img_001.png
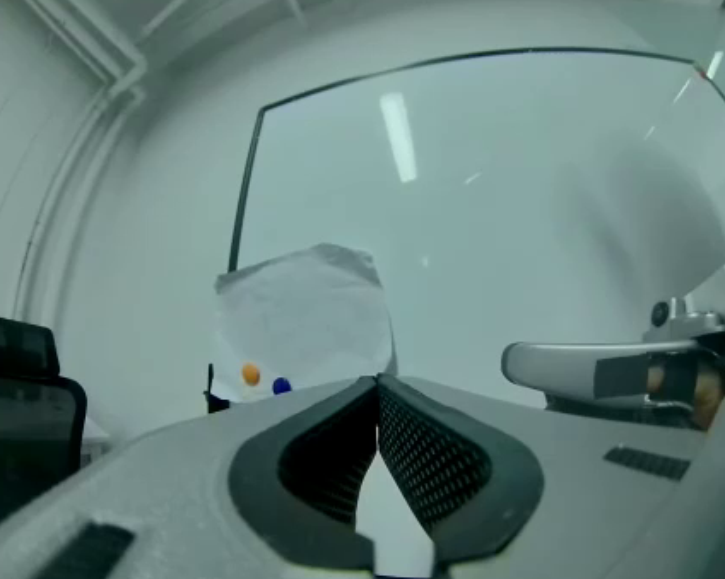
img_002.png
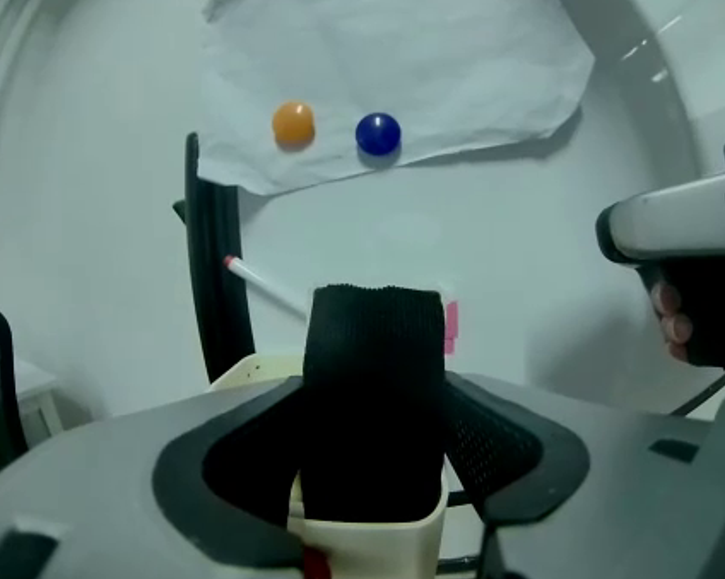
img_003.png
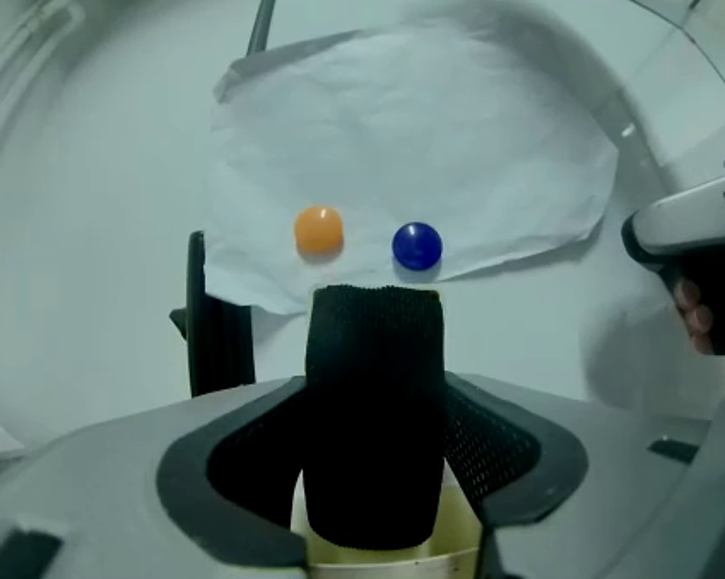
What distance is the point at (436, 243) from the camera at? About 0.14 m
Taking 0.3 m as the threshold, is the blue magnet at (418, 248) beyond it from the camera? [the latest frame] No
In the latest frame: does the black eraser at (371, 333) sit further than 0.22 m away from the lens No
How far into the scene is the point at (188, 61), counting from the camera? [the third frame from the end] About 1.47 m
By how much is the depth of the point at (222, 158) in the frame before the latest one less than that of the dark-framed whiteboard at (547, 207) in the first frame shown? 0.14 m
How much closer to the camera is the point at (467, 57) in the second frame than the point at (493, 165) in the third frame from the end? 0.20 m
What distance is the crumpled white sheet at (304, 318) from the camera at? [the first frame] About 0.35 m
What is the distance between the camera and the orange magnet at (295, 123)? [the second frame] About 0.14 m
